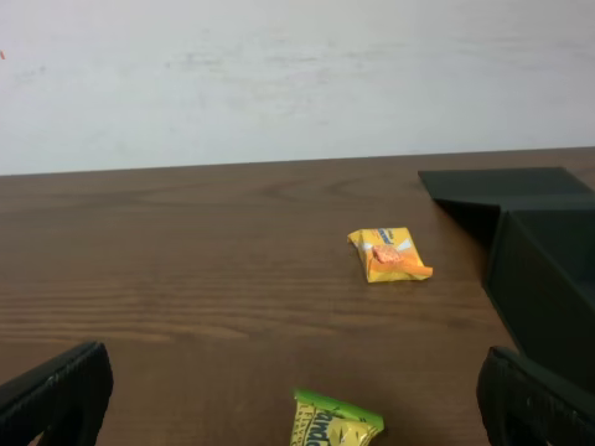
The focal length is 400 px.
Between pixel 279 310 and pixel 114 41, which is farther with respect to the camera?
pixel 114 41

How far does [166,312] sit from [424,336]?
21.6cm

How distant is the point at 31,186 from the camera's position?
585 mm

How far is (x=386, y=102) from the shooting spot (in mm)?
600

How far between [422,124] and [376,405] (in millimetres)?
463

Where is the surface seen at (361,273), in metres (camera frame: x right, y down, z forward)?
(0.060, 0.048, 0.385)

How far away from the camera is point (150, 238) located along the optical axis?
45.0 cm

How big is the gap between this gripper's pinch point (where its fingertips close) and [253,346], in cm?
22.8

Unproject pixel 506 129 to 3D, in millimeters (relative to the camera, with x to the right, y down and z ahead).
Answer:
(318, -143, 616)

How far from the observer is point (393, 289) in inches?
14.32

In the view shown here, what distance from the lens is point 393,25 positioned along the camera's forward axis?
1.798 feet

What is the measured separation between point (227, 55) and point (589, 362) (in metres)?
0.54

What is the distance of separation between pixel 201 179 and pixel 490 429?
0.54 metres

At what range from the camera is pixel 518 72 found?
1.887ft

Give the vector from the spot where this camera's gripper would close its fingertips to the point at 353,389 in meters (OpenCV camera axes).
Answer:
(0.041, 0.081, 0.182)

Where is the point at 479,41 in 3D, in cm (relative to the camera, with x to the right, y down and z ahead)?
(25.0, -25.1, 55.6)

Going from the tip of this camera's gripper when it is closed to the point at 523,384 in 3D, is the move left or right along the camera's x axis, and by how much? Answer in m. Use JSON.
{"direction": "right", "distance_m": 0.046}

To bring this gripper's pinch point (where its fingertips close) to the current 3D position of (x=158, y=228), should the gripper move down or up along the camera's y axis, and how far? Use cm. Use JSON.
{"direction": "up", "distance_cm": 2.7}

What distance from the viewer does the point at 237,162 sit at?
2.132 ft

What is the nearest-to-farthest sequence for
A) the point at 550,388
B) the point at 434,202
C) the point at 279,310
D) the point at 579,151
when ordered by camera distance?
the point at 550,388 → the point at 279,310 → the point at 434,202 → the point at 579,151

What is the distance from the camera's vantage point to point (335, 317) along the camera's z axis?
336 mm

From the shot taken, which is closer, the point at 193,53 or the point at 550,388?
the point at 550,388

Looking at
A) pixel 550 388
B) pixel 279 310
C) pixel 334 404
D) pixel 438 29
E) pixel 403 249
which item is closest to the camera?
pixel 550 388

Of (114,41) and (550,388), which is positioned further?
(114,41)

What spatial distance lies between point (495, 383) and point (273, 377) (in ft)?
0.73

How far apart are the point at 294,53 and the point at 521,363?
0.56 metres

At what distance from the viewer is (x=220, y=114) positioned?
611 mm
